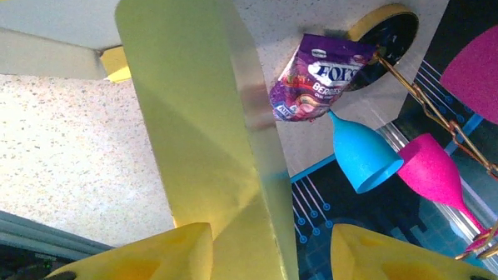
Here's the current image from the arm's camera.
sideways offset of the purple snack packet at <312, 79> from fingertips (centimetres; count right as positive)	5.6
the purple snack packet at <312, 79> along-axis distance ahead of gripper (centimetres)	35.7
